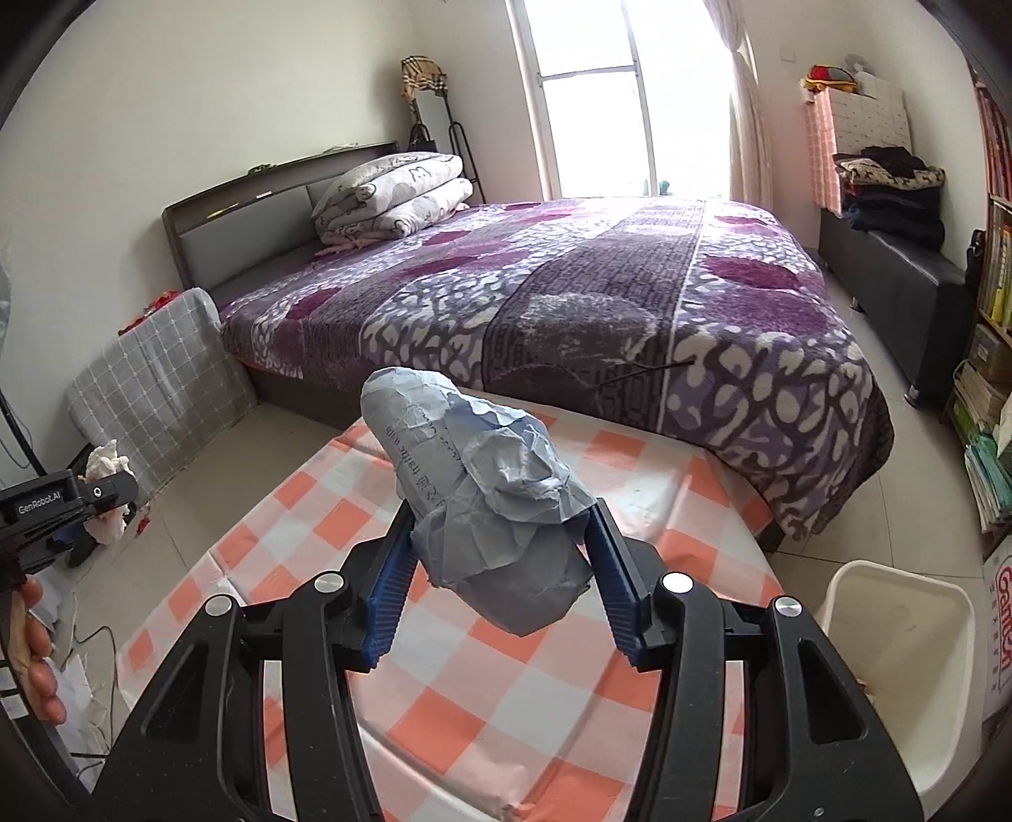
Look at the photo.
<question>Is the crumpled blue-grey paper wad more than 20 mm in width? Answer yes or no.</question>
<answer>yes</answer>
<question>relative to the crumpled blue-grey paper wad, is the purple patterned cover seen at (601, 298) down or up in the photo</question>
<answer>up</answer>
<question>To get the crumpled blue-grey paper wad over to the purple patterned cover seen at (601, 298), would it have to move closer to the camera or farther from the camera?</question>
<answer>farther</answer>
